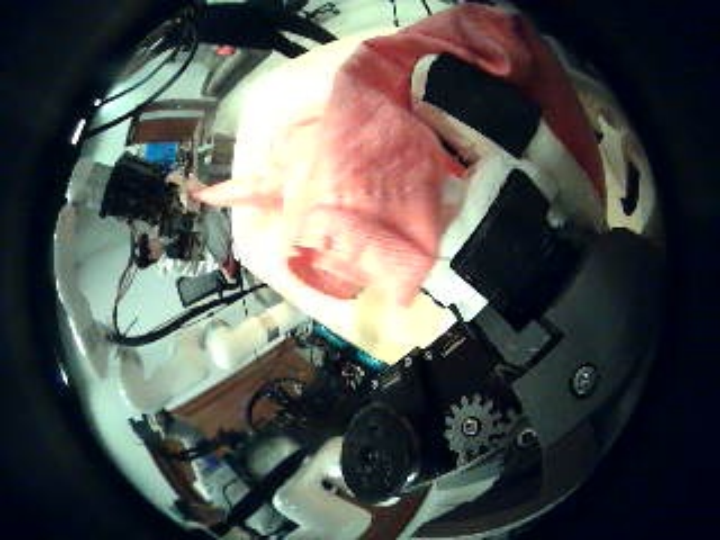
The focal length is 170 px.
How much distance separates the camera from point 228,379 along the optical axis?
1.118 metres

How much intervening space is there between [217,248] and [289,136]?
1313 millimetres

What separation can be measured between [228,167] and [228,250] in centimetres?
70.5

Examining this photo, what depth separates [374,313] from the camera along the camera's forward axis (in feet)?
1.161

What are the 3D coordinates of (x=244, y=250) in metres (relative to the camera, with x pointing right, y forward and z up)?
(-0.453, 0.620, 0.059)

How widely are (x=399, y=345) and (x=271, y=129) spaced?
0.662 metres

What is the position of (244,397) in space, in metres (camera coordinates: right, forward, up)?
(-0.980, 1.077, -1.174)

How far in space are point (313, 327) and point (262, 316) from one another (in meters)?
0.184

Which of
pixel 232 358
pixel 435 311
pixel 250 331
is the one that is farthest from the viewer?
pixel 250 331

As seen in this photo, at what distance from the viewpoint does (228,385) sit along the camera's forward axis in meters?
1.071

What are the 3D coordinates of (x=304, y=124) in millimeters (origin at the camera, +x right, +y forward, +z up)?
(-109, 297, 310)

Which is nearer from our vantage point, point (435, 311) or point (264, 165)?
point (435, 311)

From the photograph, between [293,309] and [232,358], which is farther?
[293,309]

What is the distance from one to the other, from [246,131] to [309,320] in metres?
0.736

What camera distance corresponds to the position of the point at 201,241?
108.0 centimetres

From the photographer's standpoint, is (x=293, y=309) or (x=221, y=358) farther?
(x=293, y=309)

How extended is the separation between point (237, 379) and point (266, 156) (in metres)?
1.765

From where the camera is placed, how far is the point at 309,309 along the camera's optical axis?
472 millimetres

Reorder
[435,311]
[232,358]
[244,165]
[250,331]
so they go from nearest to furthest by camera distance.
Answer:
[435,311] → [232,358] → [250,331] → [244,165]

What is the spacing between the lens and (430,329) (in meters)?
0.293

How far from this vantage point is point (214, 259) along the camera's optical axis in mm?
1189

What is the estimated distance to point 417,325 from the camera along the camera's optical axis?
1.006 ft

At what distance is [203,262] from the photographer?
44.37 inches
